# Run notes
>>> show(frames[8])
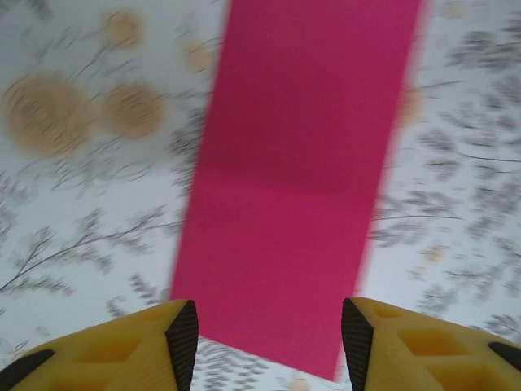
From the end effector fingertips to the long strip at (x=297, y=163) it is nine centimetres.
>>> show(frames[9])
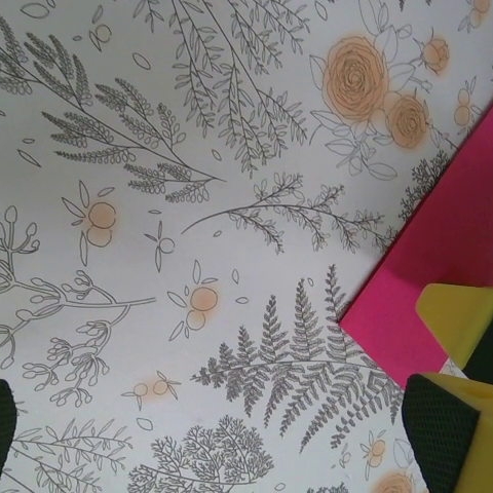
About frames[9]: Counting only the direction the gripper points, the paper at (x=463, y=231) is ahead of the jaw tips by fifteen centimetres.
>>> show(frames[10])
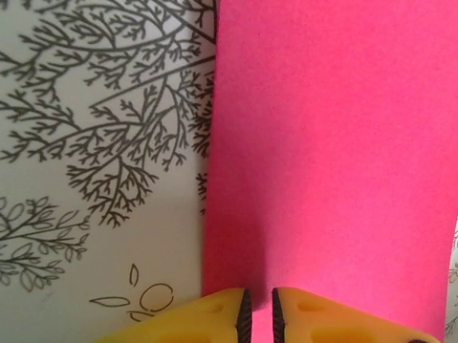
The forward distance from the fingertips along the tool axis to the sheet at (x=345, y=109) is two centimetres.
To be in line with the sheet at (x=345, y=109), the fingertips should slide two centimetres to the right.
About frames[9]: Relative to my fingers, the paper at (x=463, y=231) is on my right.
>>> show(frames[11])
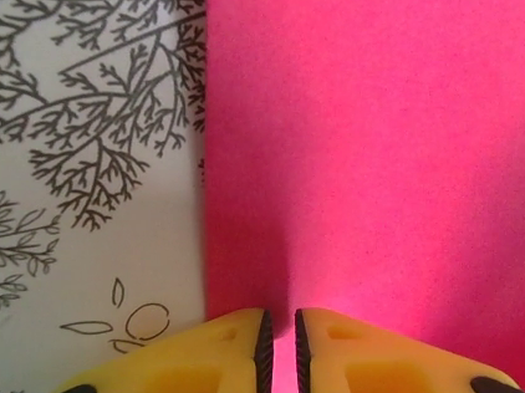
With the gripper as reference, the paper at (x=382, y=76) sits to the right.
